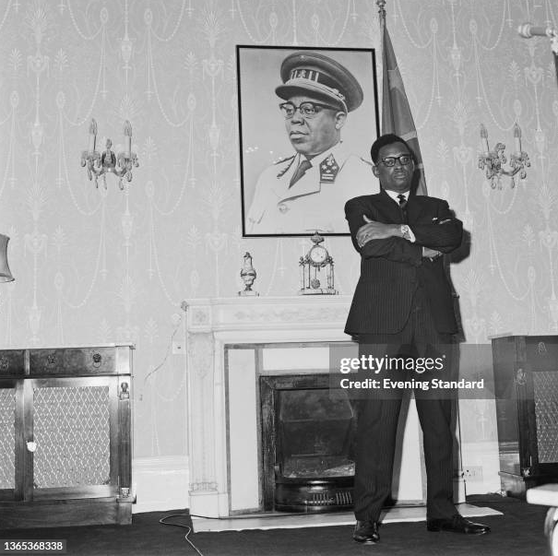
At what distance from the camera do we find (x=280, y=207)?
420 centimetres

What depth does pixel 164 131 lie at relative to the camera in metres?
4.23

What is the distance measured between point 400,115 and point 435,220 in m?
1.43

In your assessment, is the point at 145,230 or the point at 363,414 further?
the point at 145,230

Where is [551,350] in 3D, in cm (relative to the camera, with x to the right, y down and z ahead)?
(144, 39, 387)

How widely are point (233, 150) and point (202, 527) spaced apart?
6.89 feet

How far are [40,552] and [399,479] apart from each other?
1.79m

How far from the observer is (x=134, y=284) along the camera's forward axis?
4.08m

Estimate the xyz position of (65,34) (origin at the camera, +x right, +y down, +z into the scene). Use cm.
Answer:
(-124, -142, 425)

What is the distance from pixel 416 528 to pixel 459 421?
3.68 ft

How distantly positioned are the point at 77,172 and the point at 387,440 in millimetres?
2414

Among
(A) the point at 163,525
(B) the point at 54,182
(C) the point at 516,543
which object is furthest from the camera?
(B) the point at 54,182

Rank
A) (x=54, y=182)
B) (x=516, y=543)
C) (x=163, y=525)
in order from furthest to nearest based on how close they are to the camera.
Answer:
(x=54, y=182)
(x=163, y=525)
(x=516, y=543)

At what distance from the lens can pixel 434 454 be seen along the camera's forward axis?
2774 millimetres

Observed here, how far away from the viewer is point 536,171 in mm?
4477

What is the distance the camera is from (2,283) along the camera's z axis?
158 inches

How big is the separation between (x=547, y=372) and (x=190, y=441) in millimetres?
1896

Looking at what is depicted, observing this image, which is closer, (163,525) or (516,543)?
(516,543)

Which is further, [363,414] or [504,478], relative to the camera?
[504,478]

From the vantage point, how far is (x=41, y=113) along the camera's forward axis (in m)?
4.17

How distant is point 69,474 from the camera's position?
11.5 ft

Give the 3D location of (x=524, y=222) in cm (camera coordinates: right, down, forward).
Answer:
(148, -33, 441)

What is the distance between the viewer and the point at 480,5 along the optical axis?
4601 mm
